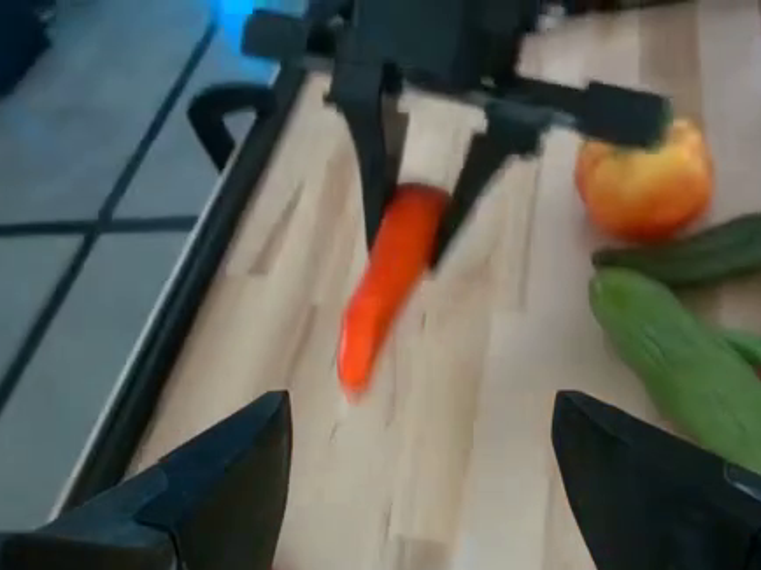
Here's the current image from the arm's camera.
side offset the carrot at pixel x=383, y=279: left by 0.5 cm
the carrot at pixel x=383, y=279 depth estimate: 24.1 cm
